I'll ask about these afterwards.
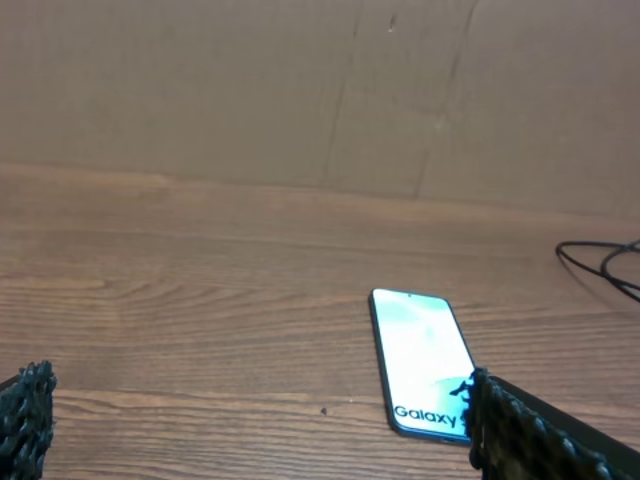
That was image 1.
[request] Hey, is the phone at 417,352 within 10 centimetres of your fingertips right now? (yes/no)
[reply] no
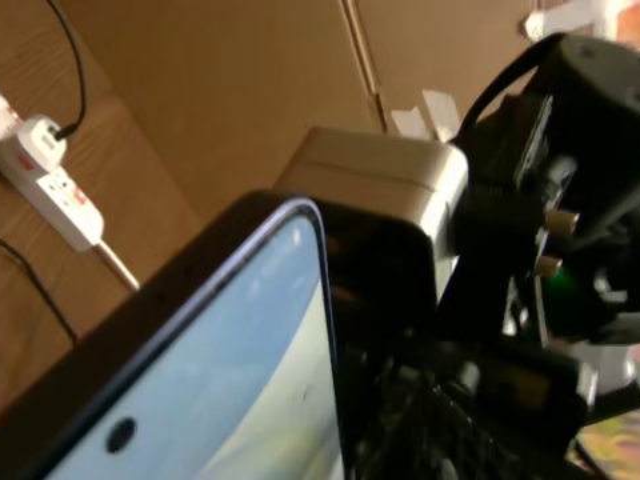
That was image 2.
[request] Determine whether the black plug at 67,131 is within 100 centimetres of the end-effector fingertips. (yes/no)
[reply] yes
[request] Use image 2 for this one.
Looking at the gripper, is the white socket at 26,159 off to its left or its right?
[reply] left
